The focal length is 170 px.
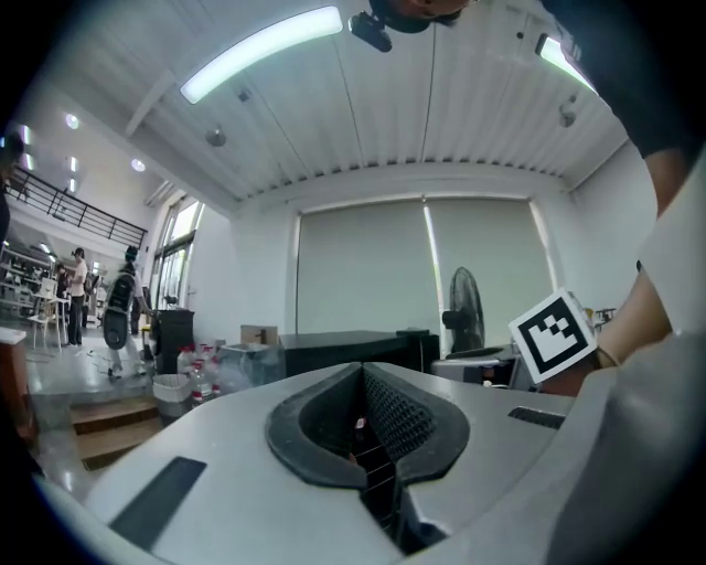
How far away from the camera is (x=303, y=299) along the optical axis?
205.7cm

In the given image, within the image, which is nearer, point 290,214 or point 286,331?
point 286,331

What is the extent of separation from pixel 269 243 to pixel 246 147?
1.209 m

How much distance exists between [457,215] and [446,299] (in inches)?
43.68

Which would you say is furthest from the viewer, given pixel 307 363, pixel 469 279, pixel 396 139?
pixel 396 139

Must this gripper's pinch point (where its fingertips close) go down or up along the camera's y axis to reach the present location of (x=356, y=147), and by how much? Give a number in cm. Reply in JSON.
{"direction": "up", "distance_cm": 154.7}

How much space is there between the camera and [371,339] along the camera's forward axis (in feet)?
1.420

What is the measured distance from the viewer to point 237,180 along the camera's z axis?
181.0cm

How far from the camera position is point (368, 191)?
1.991m

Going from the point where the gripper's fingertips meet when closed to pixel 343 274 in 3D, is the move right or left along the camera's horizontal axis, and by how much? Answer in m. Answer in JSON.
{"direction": "left", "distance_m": 0.171}

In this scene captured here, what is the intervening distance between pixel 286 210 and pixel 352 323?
1.758m

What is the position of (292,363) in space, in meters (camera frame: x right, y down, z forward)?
(-0.127, 0.166, 0.300)

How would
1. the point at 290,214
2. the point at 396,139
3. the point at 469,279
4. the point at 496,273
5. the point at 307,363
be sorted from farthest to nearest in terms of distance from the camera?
the point at 290,214
the point at 496,273
the point at 396,139
the point at 469,279
the point at 307,363

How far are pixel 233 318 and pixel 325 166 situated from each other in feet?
7.689

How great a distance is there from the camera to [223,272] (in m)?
2.126

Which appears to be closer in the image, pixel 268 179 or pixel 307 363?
pixel 307 363

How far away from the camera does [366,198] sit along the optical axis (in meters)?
2.041

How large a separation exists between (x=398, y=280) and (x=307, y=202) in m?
1.598

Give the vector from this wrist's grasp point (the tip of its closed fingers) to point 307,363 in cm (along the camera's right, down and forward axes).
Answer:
(-10.9, 11.6, 20.2)

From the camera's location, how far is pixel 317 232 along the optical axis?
219.6 centimetres

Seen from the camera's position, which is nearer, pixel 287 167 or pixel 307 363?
pixel 307 363

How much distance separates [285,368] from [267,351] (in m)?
1.467

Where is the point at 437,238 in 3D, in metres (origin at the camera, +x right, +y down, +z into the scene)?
(0.985, -0.508, 1.907)

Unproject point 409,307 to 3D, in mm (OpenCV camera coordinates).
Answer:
(598, 308, 1835)

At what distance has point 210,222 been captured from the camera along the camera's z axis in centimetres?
241.6

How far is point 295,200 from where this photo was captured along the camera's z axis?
2109 mm

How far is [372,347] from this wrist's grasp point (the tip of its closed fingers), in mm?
306
